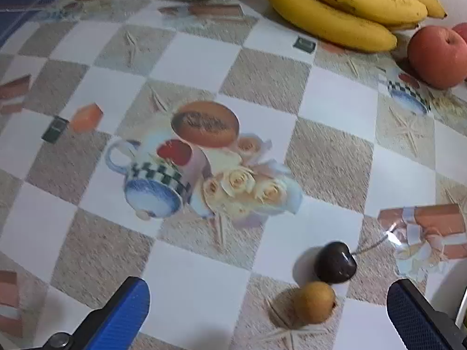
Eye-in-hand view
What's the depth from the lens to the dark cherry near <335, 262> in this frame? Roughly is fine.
The camera is 0.17 metres from the dark cherry near <335, 262>.
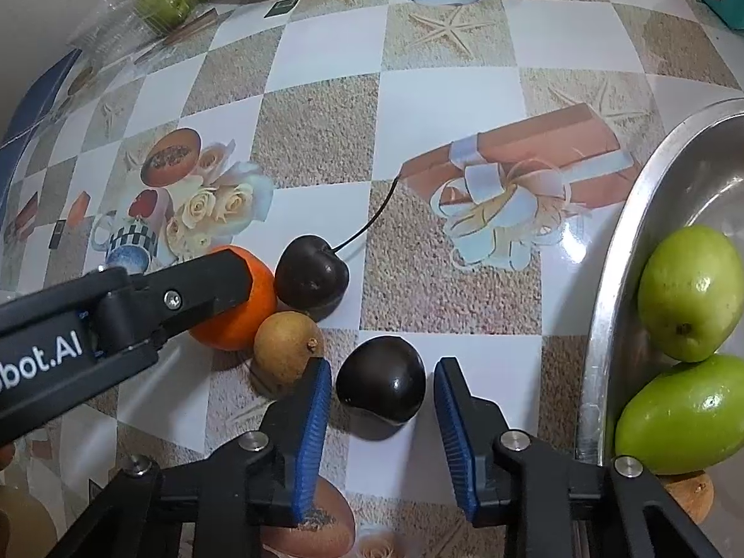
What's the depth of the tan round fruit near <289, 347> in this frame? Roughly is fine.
The camera is 0.13 metres from the tan round fruit near <289, 347>.
